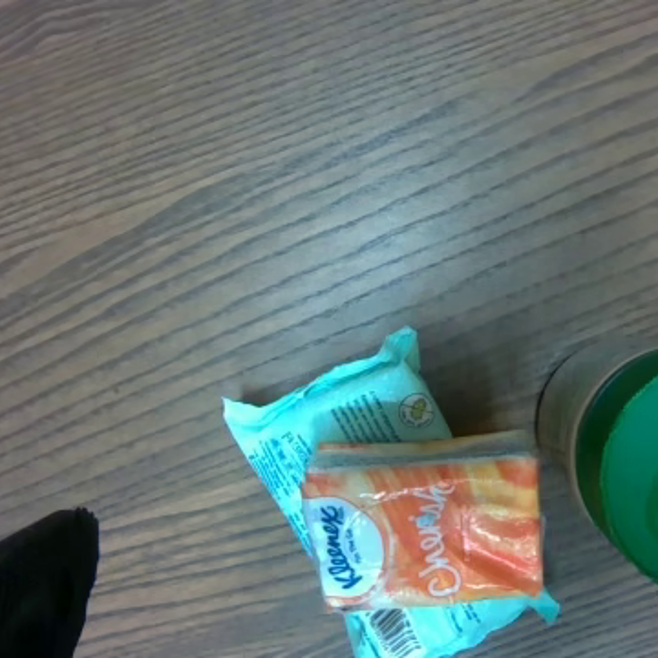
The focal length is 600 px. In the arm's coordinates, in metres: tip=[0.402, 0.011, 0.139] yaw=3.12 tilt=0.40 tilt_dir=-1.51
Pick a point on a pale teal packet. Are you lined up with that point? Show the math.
Pale teal packet: pixel (366, 404)
Where the gripper would land: (396, 418)
Offset right in the image: about -0.010 m
Offset up in the image: about 0.005 m
Image right, in the arm's axes = (cos(yaw), sin(yaw)) = (cos(3.12), sin(3.12)) = (-1.000, 0.022)
Image up, in the arm's axes = (-sin(yaw), cos(yaw)) = (-0.022, -1.000)
Move = offset right * image right + offset up * image up = -0.010 * (-1.000, 0.022) + 0.005 * (-0.022, -1.000) = (0.010, -0.005) m
New position = tip + move = (0.402, 0.011) + (0.010, -0.005) = (0.412, 0.006) m
Length of the move = sqrt(0.010^2 + (-0.005)^2) = 0.011 m
Lined up (within 0.02 m)? 0.011 < 0.02, so yes
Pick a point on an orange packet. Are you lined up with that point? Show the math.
Orange packet: pixel (419, 509)
Where the gripper would land: (396, 418)
Offset right in the image: about 0.008 m
Offset up in the image: about -0.021 m
Image right, in the arm's axes = (cos(yaw), sin(yaw)) = (cos(3.12), sin(3.12)) = (-1.000, 0.022)
Image up, in the arm's axes = (-sin(yaw), cos(yaw)) = (-0.022, -1.000)
Move = offset right * image right + offset up * image up = 0.008 * (-1.000, 0.022) + (-0.021) * (-0.022, -1.000) = (-0.008, 0.021) m
New position = tip + move = (0.402, 0.011) + (-0.008, 0.021) = (0.394, 0.032) m
Length of the move = sqrt((-0.008)^2 + 0.021^2) = 0.022 m
Lined up (within 0.02 m)? 0.022 >= 0.02, so no
